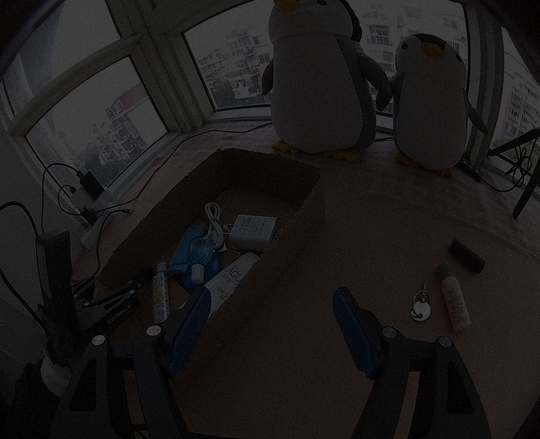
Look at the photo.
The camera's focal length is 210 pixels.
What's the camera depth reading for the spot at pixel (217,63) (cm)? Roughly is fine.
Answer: approx. 39 centimetres
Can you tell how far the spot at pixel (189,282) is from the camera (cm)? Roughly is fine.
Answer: approx. 21 centimetres
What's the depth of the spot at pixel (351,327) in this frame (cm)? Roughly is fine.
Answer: approx. 8 centimetres
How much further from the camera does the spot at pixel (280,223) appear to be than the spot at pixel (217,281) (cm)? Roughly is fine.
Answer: approx. 6 centimetres
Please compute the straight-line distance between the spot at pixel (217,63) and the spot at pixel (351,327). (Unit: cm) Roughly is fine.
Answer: approx. 61 centimetres
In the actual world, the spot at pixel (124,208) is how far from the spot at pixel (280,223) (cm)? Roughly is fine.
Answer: approx. 35 centimetres
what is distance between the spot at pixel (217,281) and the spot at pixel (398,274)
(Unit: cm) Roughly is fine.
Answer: approx. 18 centimetres
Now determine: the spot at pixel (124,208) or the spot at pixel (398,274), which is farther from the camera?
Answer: the spot at pixel (124,208)
